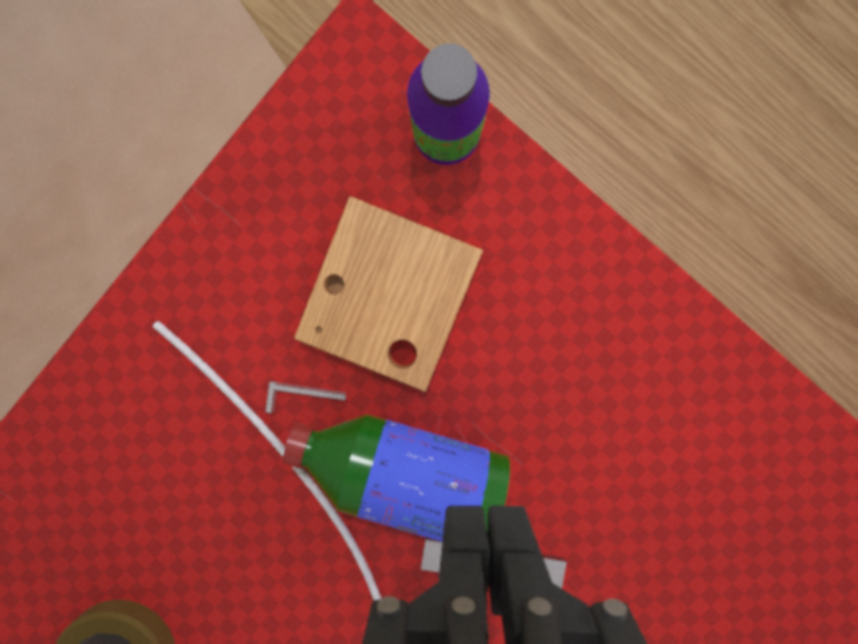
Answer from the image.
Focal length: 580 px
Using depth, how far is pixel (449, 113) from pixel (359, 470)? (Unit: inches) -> 9.0 inches
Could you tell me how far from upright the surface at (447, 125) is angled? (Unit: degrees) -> 27°
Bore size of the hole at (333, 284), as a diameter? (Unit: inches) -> 0.6 inches
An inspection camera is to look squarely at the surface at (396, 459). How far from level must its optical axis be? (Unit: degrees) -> 56°
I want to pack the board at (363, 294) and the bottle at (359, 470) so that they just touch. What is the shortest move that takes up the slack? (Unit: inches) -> 1.1 inches
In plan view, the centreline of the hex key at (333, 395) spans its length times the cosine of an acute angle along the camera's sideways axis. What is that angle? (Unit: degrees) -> 8°
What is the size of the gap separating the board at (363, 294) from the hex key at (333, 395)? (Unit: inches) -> 1.0 inches
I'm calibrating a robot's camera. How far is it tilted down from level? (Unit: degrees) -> 87°
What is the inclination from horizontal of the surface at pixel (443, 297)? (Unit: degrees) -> 0°
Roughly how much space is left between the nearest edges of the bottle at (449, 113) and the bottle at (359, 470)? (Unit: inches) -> 7.5 inches
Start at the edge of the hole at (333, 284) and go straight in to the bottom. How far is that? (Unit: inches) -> 0.6 inches
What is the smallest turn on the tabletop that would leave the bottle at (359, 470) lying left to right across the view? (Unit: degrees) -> 16°
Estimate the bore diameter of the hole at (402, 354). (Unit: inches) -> 0.9 inches
